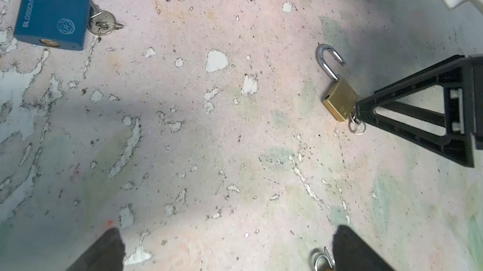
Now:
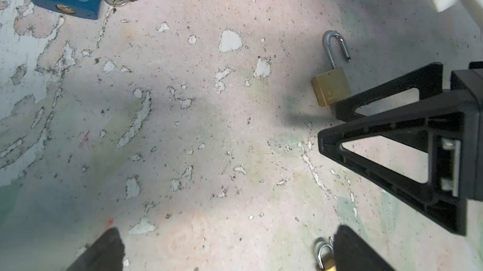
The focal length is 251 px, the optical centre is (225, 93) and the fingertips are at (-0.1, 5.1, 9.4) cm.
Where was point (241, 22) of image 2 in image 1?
[226, 41]
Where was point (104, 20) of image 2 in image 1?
[89, 50]
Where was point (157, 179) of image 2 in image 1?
[151, 206]
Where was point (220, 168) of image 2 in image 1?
[213, 188]
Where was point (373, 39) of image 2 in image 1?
[355, 48]
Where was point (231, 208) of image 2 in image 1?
[226, 228]
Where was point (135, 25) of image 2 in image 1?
[121, 52]
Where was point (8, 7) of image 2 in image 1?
out of view
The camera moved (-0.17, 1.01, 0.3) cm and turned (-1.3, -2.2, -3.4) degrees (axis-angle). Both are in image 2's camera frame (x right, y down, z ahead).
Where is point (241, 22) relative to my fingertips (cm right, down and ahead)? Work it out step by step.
In image 1: (226, 41)
Lens distortion: small
With the camera's turn undone = (226, 41) rotated by (1.3, 2.2, 3.4) degrees = (239, 35)
Parallax in y = 35 - 22 = 13 px
Pixels from centre = 35 - 93 = -58 px
Depth = (focal length × move down - pixels from centre × move ahead) / parallax = (251 × 1.01 - (-58) × 0.3) / 13 = (253.51 - (-17.4)) / 13 = 270.91 / 13 = 20.8 cm
Right of the camera ≈ 1.3 cm
Down from the camera ≈ -5.5 cm
From the fingertips = (right, down, depth) - fingertips = (1.3, -5.5, 20.8) - (-0.1, 5.1, 9.4) = (1.4, -10.6, 11.4) cm
Between the fingers? no
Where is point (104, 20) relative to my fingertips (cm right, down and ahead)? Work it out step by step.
In image 1: (89, 50)
Lens distortion: small, but non-square pixels can throw off triangulation
Depth ≈ 17.7 cm
Right of the camera ≈ -8.6 cm
Down from the camera ≈ -4.8 cm
From the fingertips = (right, down, depth) - fingertips = (-8.6, -4.8, 17.7) - (-0.1, 5.1, 9.4) = (-8.5, -9.9, 8.3) cm
Between the fingers? no
